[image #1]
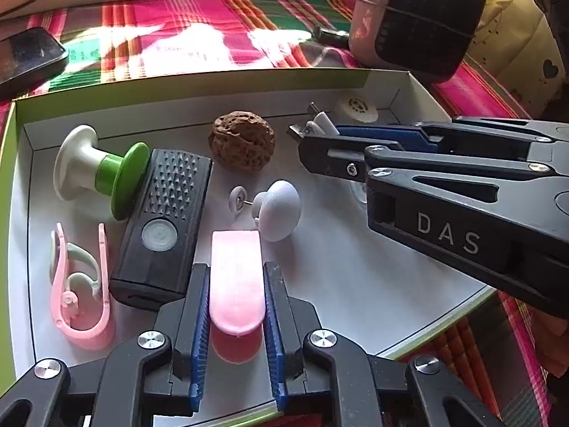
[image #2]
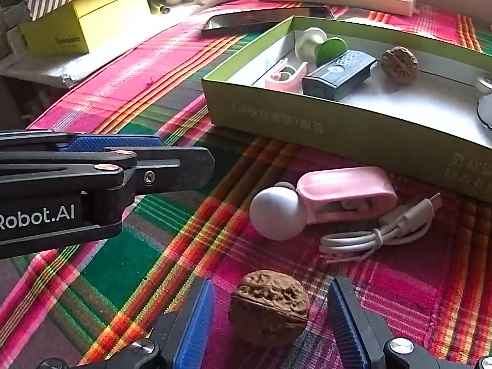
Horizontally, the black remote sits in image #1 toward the left.
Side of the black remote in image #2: right.
